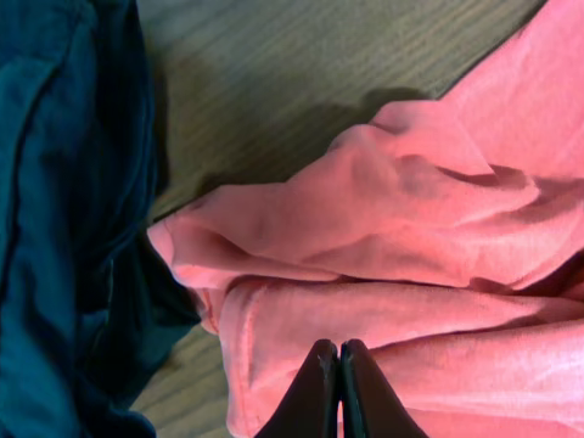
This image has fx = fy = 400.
### How far does the hand need to go straight ahead to be even with the red cloth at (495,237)?
1. 13 cm
2. 5 cm
3. 20 cm
4. 8 cm
4.

### How far does the red cloth sit to either side of the jaws?
1. left: 7 cm
2. right: 7 cm
2.

### Along the line the hand is pointing, how far ahead of the fingertips does the dark navy denim garment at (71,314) lie?
1. 4 cm
2. 8 cm
1.

### Do we move right or left to line up with the dark navy denim garment?
1. left
2. right
1.

